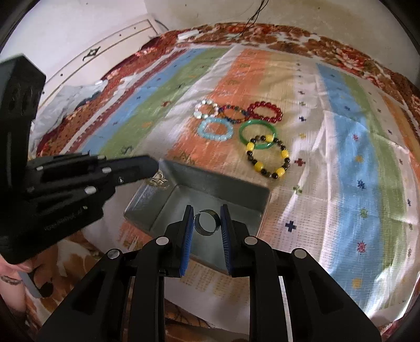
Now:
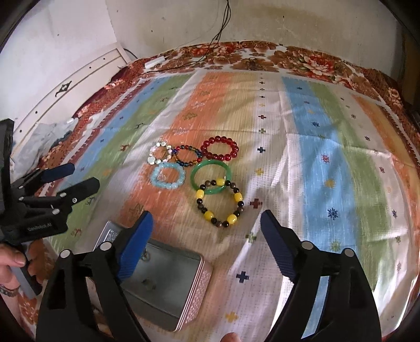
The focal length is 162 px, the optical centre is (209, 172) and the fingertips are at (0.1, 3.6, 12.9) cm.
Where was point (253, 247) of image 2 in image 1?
[299, 199]
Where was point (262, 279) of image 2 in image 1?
[307, 230]
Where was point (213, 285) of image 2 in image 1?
[264, 232]
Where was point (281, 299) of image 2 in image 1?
[322, 253]
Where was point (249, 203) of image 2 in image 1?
[294, 161]
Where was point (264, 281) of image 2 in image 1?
[309, 232]
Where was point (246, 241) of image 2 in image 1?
[293, 193]
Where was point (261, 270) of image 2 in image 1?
[306, 221]
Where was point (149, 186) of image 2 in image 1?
[196, 137]
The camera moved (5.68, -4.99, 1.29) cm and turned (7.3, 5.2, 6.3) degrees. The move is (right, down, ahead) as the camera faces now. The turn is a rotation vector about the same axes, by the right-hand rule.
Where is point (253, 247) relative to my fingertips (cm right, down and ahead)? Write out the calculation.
In image 1: (299, 199)
Lens distortion: too large to triangulate
Depth ~ 19.7 cm
Right of the camera ~ 5.9 cm
Down from the camera ~ 10.1 cm
Offset = (right, down, depth) - fingertips = (5.9, 10.1, 19.7) - (0.1, 3.6, 12.9) = (5.8, 6.5, 6.8) cm
Would the fingertips close on that exact spot? no
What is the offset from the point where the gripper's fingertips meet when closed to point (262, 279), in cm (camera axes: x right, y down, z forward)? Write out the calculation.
In image 1: (307, 230)
Lens distortion: too large to triangulate
Depth ~ 16.5 cm
Right of the camera ~ 6.7 cm
Down from the camera ~ 13.6 cm
Offset = (right, down, depth) - fingertips = (6.7, 13.6, 16.5) - (0.1, 3.6, 12.9) = (6.6, 10.0, 3.6) cm
Would the fingertips close on that exact spot? no
